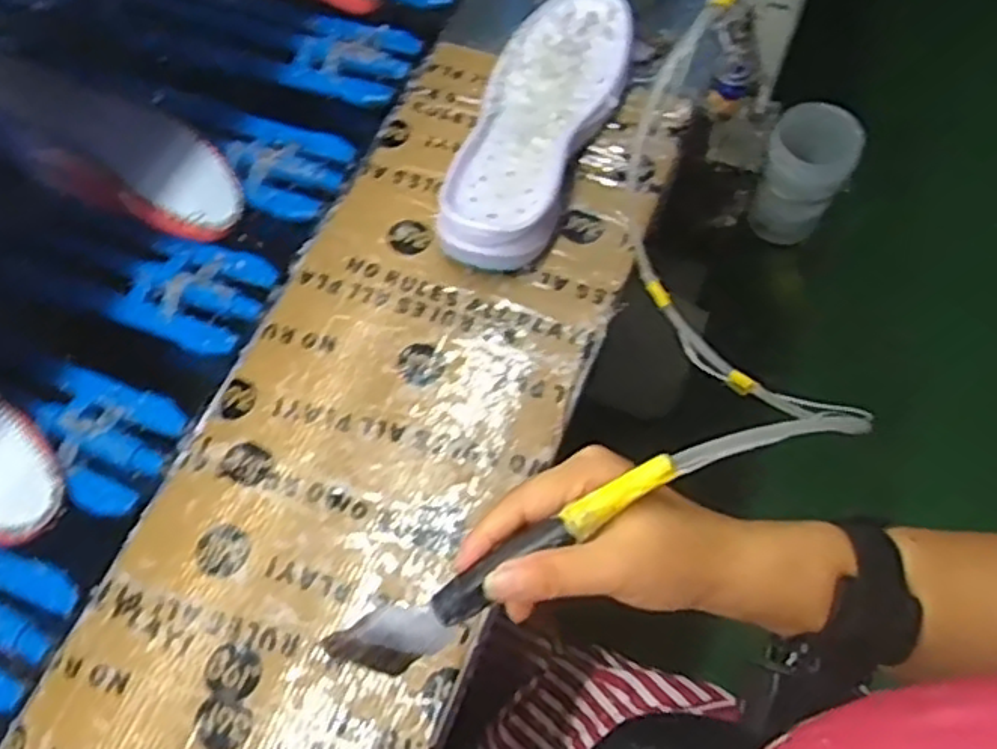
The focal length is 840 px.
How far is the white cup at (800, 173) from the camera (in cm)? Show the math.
Opposite edges: (838, 105), (762, 239)
Physical size across the line of sight ≈ 14.5 cm
Size in the image = √((838 − 762)² + (239 − 105)²) = 154 px
Distance from the camera = focal length × physical size / size in the image = 840 × 14.5 / 154 = 79.1 cm
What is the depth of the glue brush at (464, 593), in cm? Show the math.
Opposite edges: (347, 661), (678, 472)
Physical size across the line of sight ≈ 16.5 cm
Size in the image = √((678 − 347)² + (661 − 472)²) = 381 px
Distance from the camera = focal length × physical size / size in the image = 840 × 16.5 / 381 = 36.4 cm
